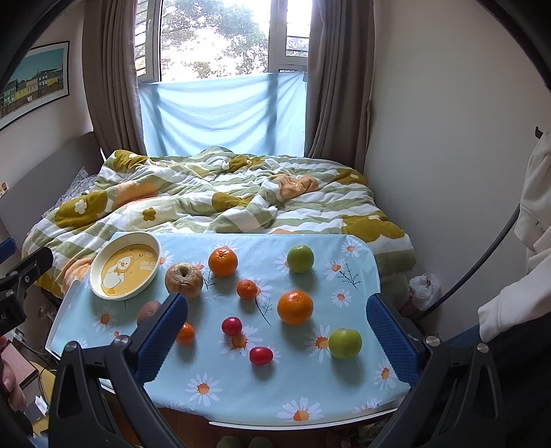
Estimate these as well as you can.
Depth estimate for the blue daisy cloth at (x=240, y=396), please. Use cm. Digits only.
23.8
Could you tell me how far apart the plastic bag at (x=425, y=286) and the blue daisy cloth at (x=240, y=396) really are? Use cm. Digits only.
78.9
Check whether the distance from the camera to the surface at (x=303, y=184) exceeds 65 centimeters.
yes
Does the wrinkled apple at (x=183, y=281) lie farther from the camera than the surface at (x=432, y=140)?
no
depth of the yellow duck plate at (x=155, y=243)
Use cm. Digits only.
43.0
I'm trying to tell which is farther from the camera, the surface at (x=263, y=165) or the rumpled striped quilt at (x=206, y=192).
surface at (x=263, y=165)
